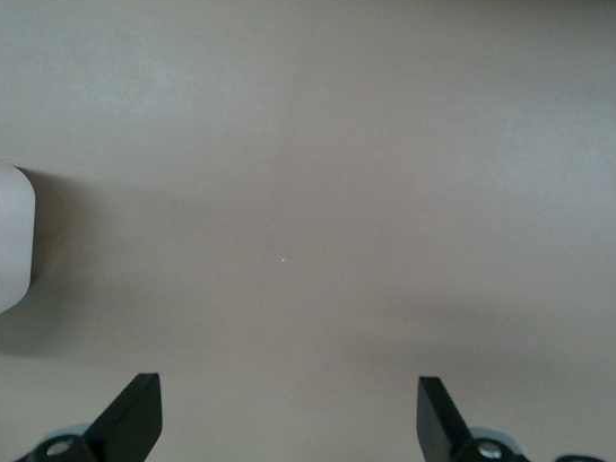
Can you tell how far the spot at pixel (62,146) is from the camera?
A: 58.0 cm
B: 27.3 cm
A

From the spot at pixel (15,429), how far is the spot at pixel (74,28)?
A: 103.4 cm
B: 56.1 cm
B

What's the distance from my viewpoint to the spot at pixel (74,28)?
A: 90.0 cm
B: 56.0 cm
C: 232.6 cm
D: 144.7 cm
B

Is distance camera to the spot at pixel (15,429) smaller than 92 cm?
A: No
B: Yes
B

The spot at pixel (181,243) from the spot at pixel (60,324), distance?
A: 3.1 cm
B: 11.0 cm
C: 20.7 cm
D: 5.8 cm
C

